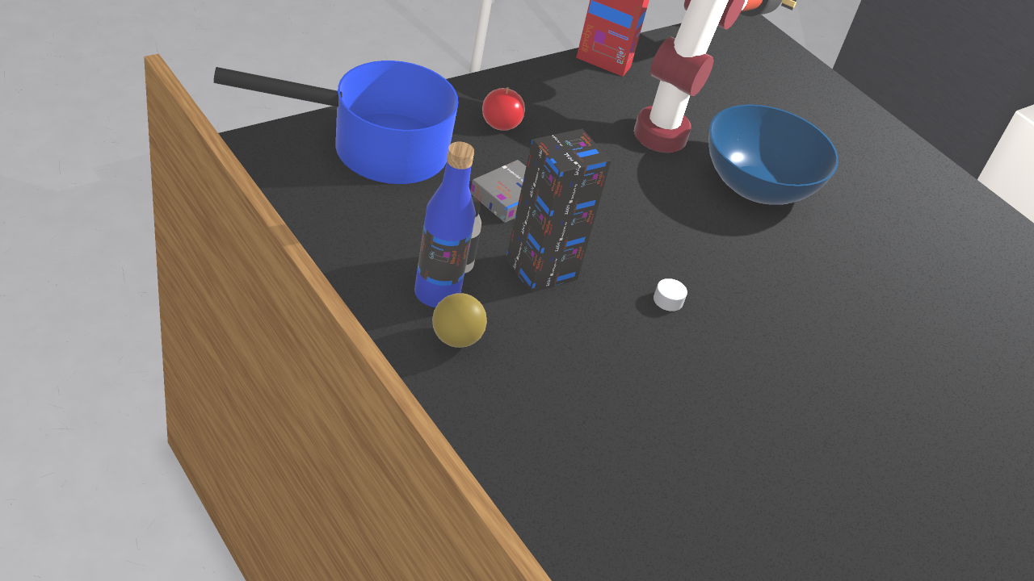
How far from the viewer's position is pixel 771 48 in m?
2.095

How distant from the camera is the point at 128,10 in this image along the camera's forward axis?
3022mm

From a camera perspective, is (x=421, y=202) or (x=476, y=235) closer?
(x=476, y=235)

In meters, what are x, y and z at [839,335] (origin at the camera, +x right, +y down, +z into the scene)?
(0.437, 0.061, 1.570)

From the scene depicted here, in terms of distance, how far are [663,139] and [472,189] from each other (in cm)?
33.2

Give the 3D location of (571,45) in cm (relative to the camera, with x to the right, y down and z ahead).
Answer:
(15.3, -68.9, 326.4)

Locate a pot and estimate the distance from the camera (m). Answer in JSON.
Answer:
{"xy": [382, 105], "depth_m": 1.739}

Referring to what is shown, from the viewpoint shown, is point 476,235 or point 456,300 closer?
point 456,300

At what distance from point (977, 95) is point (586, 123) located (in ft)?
4.783

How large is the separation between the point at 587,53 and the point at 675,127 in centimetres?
24.4

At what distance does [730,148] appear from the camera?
5.934 feet

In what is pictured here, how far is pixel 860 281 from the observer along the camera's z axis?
1.661 metres

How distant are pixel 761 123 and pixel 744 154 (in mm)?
55

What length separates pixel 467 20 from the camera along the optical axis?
326.6cm

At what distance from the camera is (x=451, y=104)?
5.496 ft

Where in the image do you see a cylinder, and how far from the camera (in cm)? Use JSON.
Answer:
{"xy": [670, 294], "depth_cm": 153.8}

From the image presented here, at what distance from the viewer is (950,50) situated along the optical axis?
2.873 meters

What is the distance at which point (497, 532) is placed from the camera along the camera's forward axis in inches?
42.45

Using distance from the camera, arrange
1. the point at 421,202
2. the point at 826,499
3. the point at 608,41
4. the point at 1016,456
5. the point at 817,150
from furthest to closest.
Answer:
the point at 608,41
the point at 817,150
the point at 421,202
the point at 1016,456
the point at 826,499
